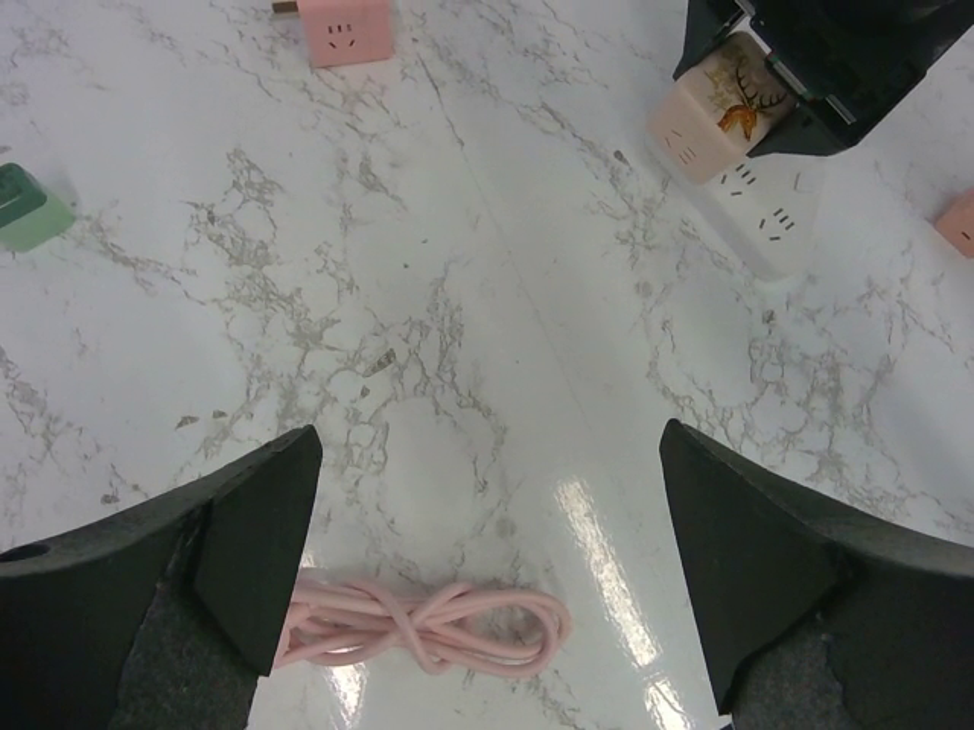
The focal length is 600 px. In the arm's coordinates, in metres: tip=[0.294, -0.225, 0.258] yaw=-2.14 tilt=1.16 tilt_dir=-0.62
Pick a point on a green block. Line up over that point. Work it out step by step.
Green block: at (35, 216)
Going straight down, the gripper lands at: (451, 499)
Offset right in the picture ≈ -0.261 m
Offset up in the picture ≈ 0.167 m
Picture right, in the arm's axes = (cos(yaw), sin(yaw)) = (cos(-2.14), sin(-2.14)) = (-0.539, -0.842)
Picture up, in the arm's axes = (-sin(yaw), cos(yaw)) = (0.842, -0.539)
Move = offset right * picture right + offset up * picture up = -0.261 * (-0.539, -0.842) + 0.167 * (0.842, -0.539) = (0.281, 0.130) m
New position = tip + move = (0.294, -0.225) + (0.281, 0.130) = (0.575, -0.095) m
Distance to move = sqrt(0.281^2 + 0.130^2) = 0.310 m
Lined up already (within 0.02 m)? 0.310 >= 0.02, so no
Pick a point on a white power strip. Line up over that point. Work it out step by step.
White power strip: at (758, 204)
Going straight down, the gripper lands at: (451, 499)
Offset right in the picture ≈ 0.212 m
Offset up in the picture ≈ 0.201 m
Picture right, in the arm's axes = (cos(yaw), sin(yaw)) = (cos(-2.14), sin(-2.14)) = (-0.539, -0.842)
Picture up, in the arm's axes = (-sin(yaw), cos(yaw)) = (0.842, -0.539)
Move = offset right * picture right + offset up * picture up = 0.212 * (-0.539, -0.842) + 0.201 * (0.842, -0.539) = (0.055, -0.287) m
New position = tip + move = (0.294, -0.225) + (0.055, -0.287) = (0.349, -0.512) m
Distance to move = sqrt(0.055^2 + (-0.287)^2) = 0.292 m
Lined up already (within 0.02 m)? 0.292 >= 0.02, so no
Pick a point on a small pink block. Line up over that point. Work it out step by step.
Small pink block: at (350, 31)
Going straight down, the gripper lands at: (451, 499)
Offset right in the picture ≈ -0.076 m
Offset up in the picture ≈ 0.314 m
Picture right, in the arm's axes = (cos(yaw), sin(yaw)) = (cos(-2.14), sin(-2.14)) = (-0.539, -0.842)
Picture up, in the arm's axes = (-sin(yaw), cos(yaw)) = (0.842, -0.539)
Move = offset right * picture right + offset up * picture up = -0.076 * (-0.539, -0.842) + 0.314 * (0.842, -0.539) = (0.305, -0.105) m
New position = tip + move = (0.294, -0.225) + (0.305, -0.105) = (0.599, -0.330) m
Distance to move = sqrt(0.305^2 + (-0.105)^2) = 0.323 m
Lined up already (within 0.02 m)? 0.323 >= 0.02, so no
